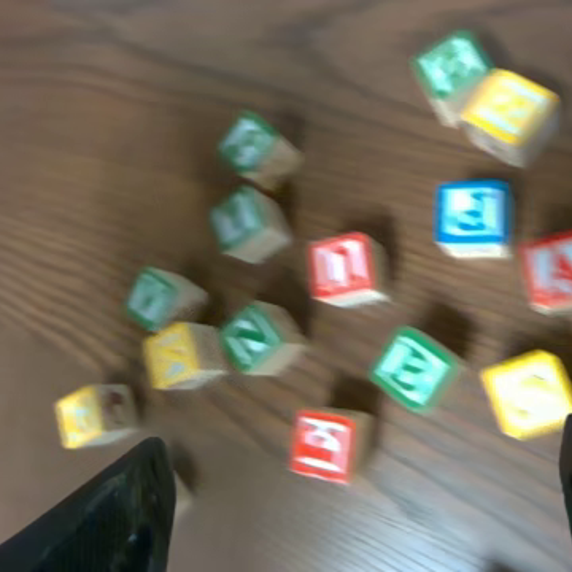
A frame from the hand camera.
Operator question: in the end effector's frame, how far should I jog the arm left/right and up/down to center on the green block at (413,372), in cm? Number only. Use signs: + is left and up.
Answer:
-2.8, -6.5
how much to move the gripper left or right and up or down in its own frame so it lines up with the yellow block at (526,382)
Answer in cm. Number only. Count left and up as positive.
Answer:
-7.4, -5.8
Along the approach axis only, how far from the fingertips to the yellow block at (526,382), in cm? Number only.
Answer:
11.1
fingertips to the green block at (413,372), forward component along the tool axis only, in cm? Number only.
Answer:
12.8
